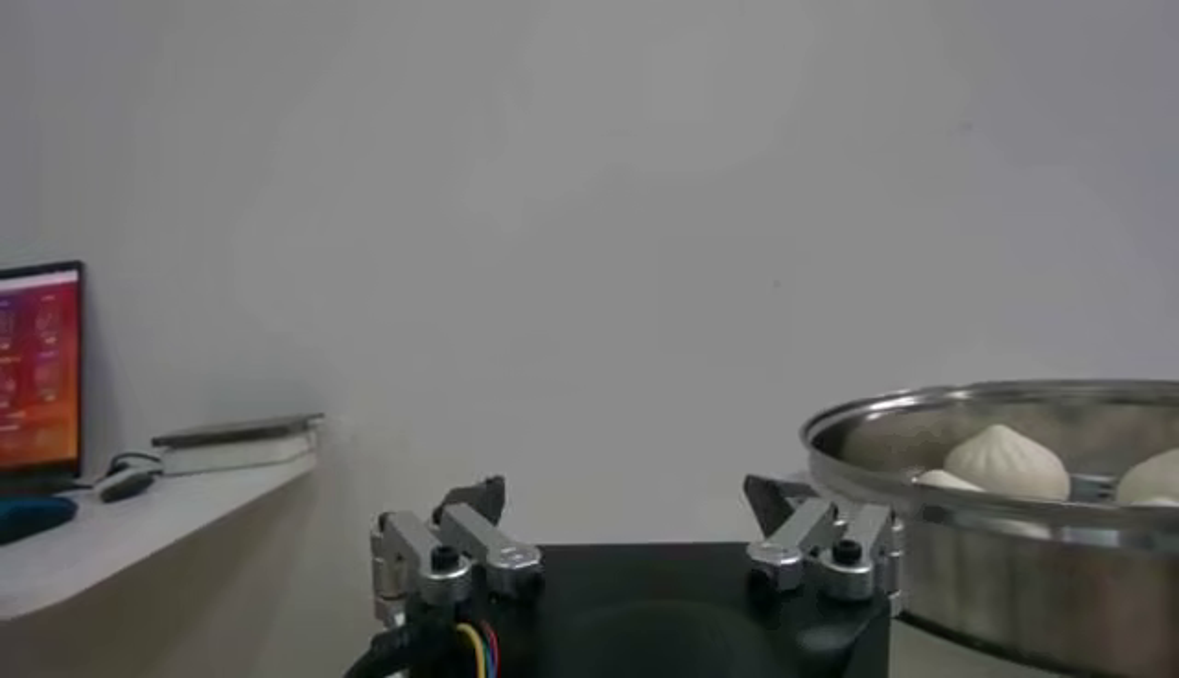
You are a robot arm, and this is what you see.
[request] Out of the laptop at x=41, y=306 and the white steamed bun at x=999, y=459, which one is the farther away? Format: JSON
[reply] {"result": "laptop"}
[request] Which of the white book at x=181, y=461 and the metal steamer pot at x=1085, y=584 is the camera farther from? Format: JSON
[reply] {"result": "white book"}
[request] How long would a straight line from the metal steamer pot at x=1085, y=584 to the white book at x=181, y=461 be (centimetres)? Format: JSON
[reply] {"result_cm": 71}
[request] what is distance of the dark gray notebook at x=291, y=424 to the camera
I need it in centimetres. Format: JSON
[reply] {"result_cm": 61}
